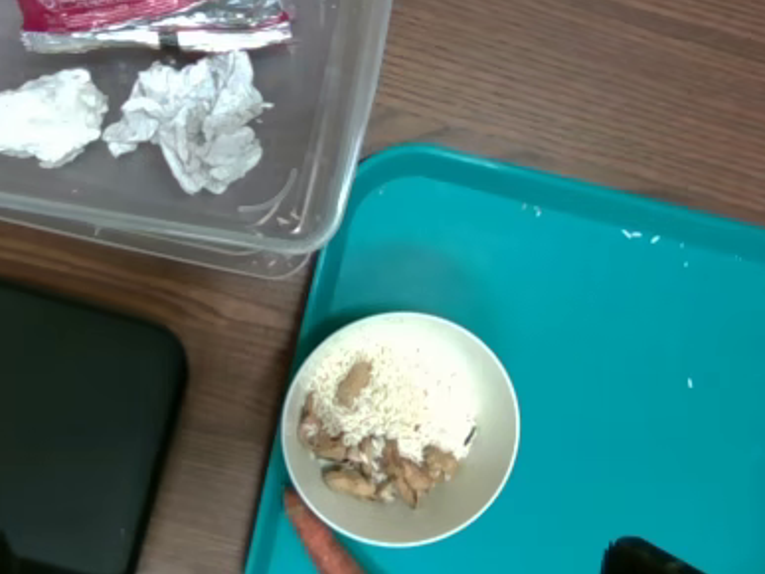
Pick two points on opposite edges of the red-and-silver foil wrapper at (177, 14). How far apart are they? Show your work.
Real size ≈ 12.3 cm
Edges: (24, 14), (289, 14)
Size in the image = 289 - 24 = 265 px
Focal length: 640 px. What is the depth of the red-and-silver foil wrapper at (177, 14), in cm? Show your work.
Depth = focal length * real size / size in the image = 640 * 12.3 / 265 = 29.7 cm
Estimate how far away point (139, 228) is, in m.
0.33
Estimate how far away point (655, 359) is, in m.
0.37
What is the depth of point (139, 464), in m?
0.36
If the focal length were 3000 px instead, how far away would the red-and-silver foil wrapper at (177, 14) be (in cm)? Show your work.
Depth = focal length * real size / size in the image = 3000 * 12.3 / 265 = 139.2 cm
